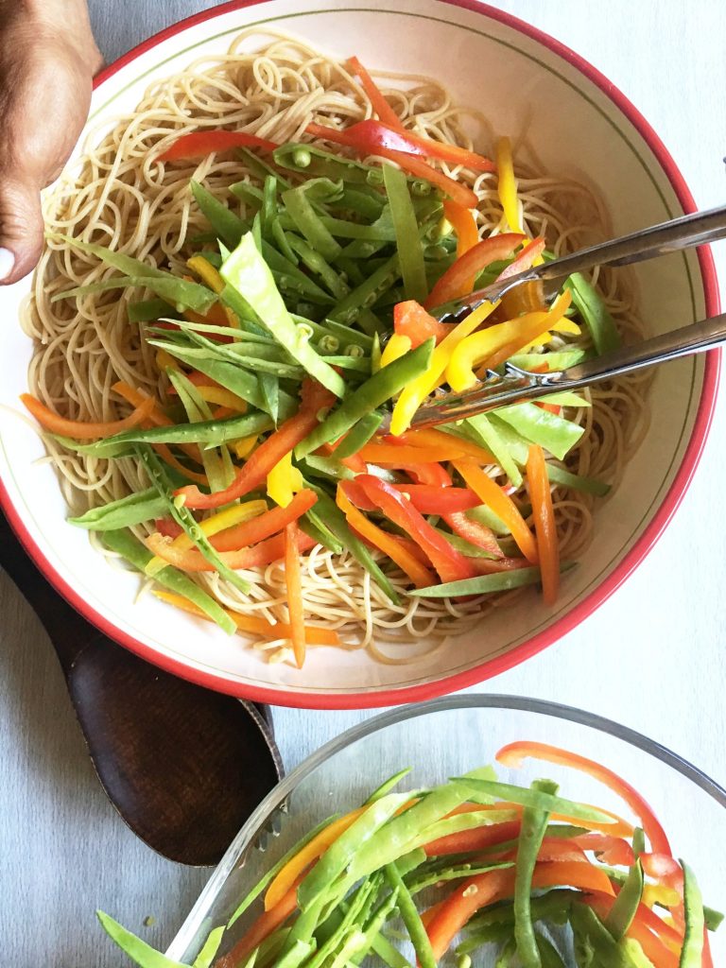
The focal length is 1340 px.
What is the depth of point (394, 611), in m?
0.618
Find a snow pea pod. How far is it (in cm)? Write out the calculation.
Location: (188, 433)
Opposite edges: (85, 448), (271, 421)
Size in the image = √((271 - 85)² + (448 - 421)²) = 188 px
Actual size ≈ 8.0 cm
Distance = focal length × actual size / size in the image = 1340 × 8.0 / 188 = 57.0 cm
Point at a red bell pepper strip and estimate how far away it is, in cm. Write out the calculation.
Location: (500, 890)
Opposite edges: (427, 927), (597, 868)
Size in the image = √((597 - 427)² + (927 - 868)²) = 180 px
Actual size ≈ 7.5 cm
Distance = focal length × actual size / size in the image = 1340 × 7.5 / 180 = 55.8 cm
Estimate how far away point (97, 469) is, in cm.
61.4
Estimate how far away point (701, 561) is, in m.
0.649
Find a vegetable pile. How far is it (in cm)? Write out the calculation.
Location: (337, 373)
Opposite edges: (211, 615), (462, 151)
Size in the image = √((462 - 211)² + (615 - 151)²) = 528 px
Actual size ≈ 23.0 cm
Distance = focal length × actual size / size in the image = 1340 × 23.0 / 528 = 58.4 cm
